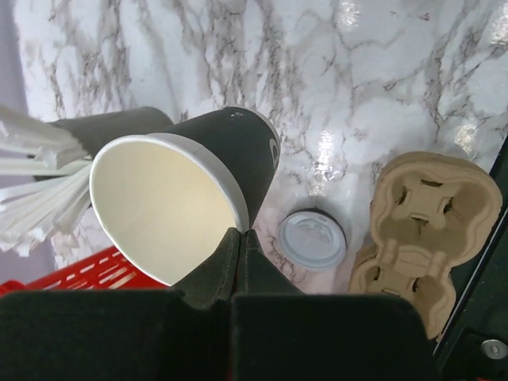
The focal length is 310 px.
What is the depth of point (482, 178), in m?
0.27
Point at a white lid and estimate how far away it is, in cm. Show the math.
Position in the image: (311, 237)
Edge pixels: (279, 240), (345, 240)
Size in pixels = 345 − 279 = 66 px
Physical size ≈ 9.0 cm
Depth = focal length × physical size ÷ size in pixels = 310 × 9.0 ÷ 66 = 42.3 cm
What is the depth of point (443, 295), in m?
0.33
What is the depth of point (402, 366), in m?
0.03
